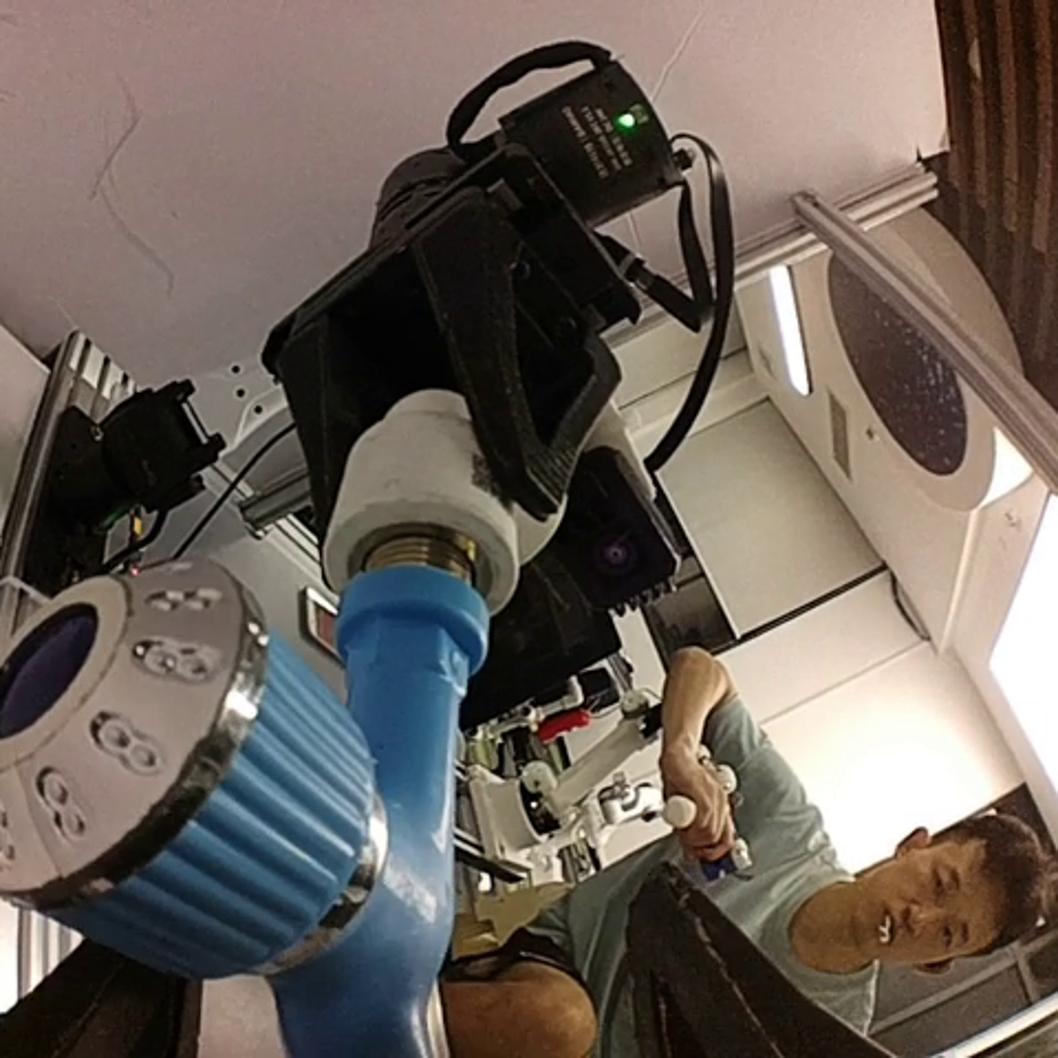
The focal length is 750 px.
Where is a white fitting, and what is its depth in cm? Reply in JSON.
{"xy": [417, 472], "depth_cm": 13.9}
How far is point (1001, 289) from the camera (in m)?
2.048
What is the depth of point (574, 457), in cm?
16.6
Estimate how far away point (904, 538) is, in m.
3.951
